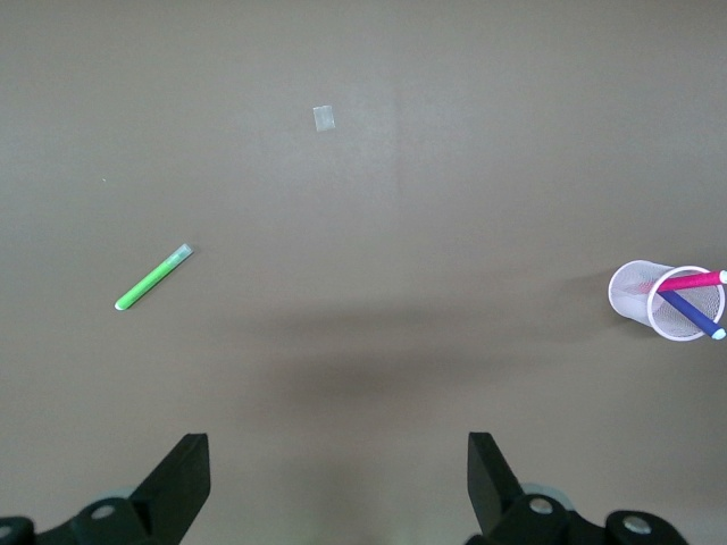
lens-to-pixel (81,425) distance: 25 inches
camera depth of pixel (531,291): 24 inches
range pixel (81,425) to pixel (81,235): 11 inches
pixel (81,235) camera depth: 24 inches
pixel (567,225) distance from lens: 23 inches
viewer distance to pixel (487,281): 24 inches
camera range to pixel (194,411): 25 inches
